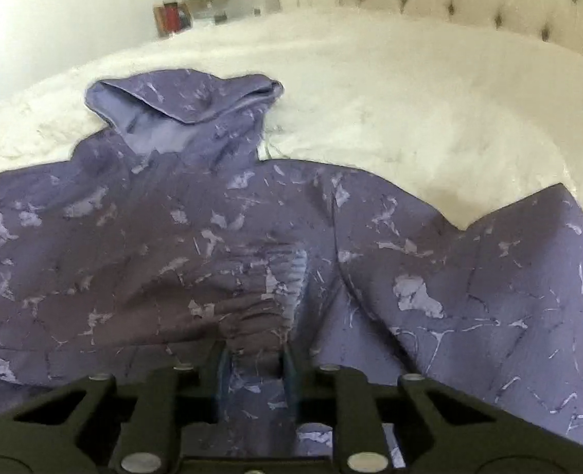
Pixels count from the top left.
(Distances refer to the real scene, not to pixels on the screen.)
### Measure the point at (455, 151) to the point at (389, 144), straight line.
Approximately 7.0 cm

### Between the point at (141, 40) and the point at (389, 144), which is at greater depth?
The point at (141, 40)

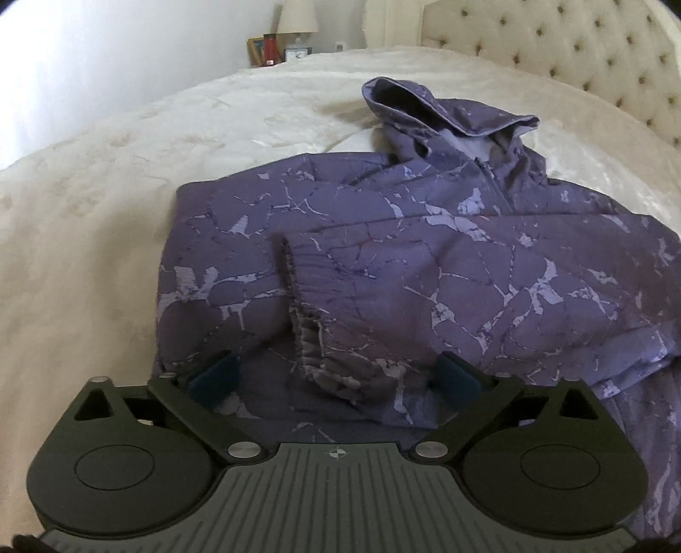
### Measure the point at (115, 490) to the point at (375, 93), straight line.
Approximately 40.4 cm

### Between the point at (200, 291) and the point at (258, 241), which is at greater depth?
The point at (258, 241)

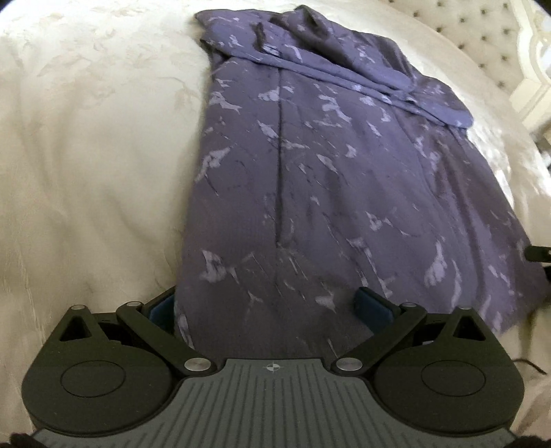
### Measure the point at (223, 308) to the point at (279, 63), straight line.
Approximately 24.6 cm

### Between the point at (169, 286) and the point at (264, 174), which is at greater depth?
The point at (264, 174)

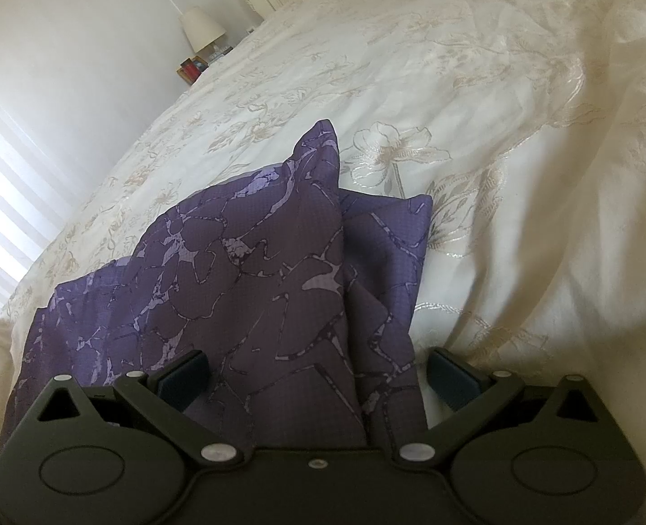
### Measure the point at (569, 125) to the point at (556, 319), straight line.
Approximately 11.7 cm

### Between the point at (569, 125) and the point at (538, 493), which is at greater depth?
The point at (569, 125)

